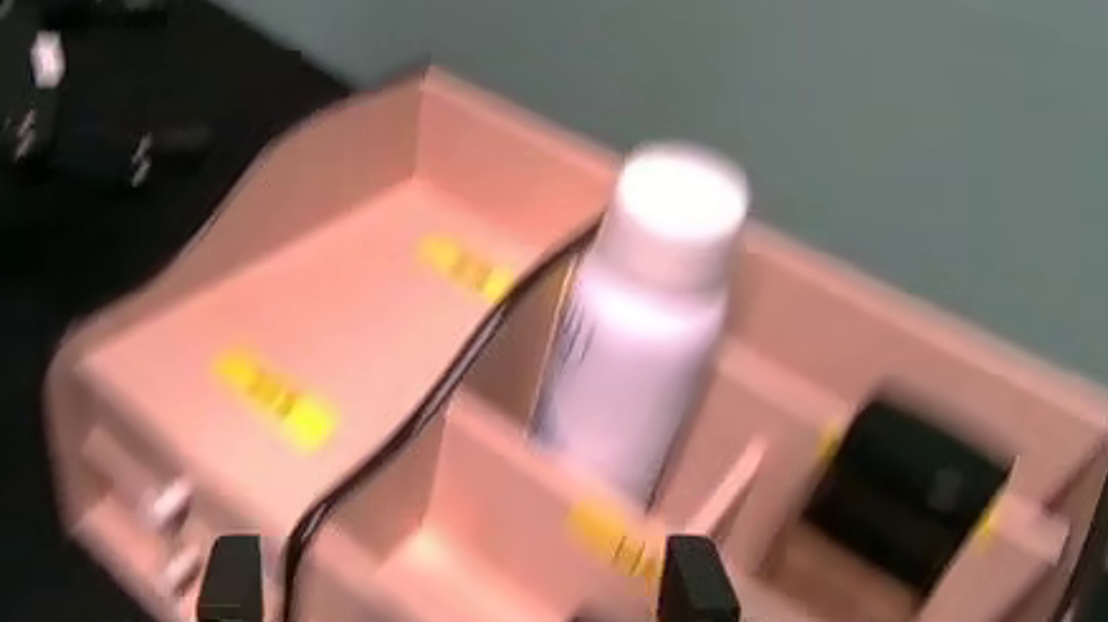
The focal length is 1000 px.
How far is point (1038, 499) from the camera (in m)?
0.308
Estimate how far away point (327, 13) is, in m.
0.706
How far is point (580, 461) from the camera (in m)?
0.294
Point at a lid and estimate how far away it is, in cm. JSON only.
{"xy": [679, 208], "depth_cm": 24.9}
